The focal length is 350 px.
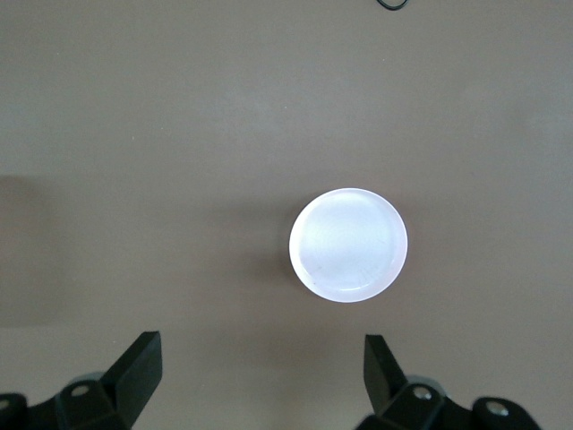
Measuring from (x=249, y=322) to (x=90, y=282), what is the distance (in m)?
0.28

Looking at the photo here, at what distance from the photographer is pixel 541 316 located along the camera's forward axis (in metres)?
0.58

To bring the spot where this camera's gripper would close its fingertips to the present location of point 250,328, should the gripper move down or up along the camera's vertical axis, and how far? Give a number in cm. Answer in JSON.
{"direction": "down", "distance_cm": 13.1}

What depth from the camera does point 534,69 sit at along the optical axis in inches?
20.23

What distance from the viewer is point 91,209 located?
558 mm

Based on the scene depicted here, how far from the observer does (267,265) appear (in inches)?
22.45

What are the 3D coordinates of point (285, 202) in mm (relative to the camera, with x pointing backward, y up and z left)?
(-552, 23, 6)

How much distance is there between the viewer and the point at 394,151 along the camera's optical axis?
537mm

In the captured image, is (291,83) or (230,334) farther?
(230,334)

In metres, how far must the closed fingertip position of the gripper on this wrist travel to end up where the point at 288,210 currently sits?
0.40

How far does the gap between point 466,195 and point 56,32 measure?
0.67 metres

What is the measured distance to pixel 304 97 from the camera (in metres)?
0.53

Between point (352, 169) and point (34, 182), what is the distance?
0.51 metres

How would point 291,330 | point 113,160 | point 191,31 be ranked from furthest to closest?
point 291,330 → point 113,160 → point 191,31

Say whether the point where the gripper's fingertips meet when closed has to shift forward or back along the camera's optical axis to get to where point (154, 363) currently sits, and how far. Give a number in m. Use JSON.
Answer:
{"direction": "back", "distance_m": 0.019}

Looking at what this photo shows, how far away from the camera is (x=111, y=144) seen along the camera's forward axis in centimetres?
54.0

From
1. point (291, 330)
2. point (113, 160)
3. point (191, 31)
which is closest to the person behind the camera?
point (191, 31)

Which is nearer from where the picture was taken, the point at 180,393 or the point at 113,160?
the point at 113,160

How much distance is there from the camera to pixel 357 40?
511mm

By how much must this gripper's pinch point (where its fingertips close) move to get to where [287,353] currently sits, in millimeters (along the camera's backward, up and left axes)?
(-432, -176, -9)

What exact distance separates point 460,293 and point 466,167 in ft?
0.68

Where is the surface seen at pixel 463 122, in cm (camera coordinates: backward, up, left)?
(-52.8, 14.4, -26.8)

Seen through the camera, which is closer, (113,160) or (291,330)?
(113,160)

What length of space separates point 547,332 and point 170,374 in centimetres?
65.3

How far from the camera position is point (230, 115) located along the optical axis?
53.1 centimetres

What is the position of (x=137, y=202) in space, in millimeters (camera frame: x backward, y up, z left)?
(-555, 23, 243)

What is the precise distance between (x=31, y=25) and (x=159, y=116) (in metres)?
0.23
